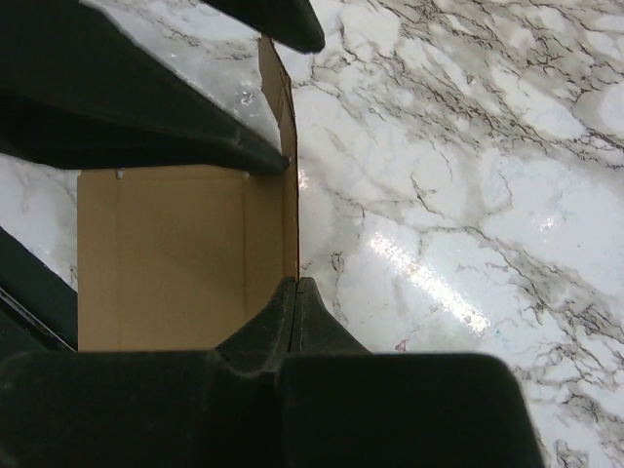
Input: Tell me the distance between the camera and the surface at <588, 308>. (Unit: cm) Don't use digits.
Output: twenty-five centimetres
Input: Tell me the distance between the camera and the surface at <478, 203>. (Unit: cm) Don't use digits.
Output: twenty-five centimetres
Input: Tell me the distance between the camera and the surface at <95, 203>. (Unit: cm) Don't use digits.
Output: twenty-four centimetres
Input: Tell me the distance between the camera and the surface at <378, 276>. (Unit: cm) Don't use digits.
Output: twenty-five centimetres
